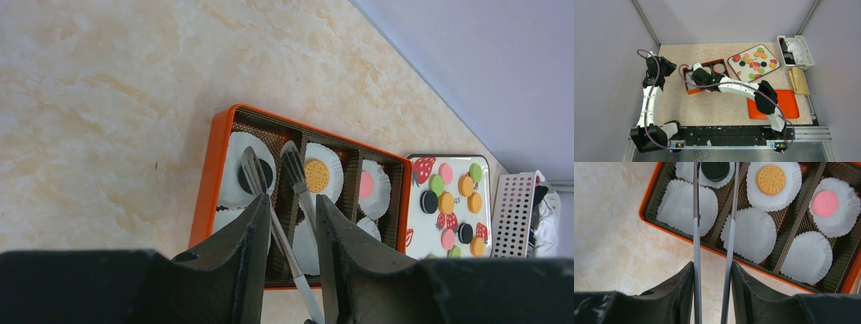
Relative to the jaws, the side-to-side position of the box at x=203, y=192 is 4.0 inches left.
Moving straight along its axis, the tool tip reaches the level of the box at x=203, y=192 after 4.2 inches.
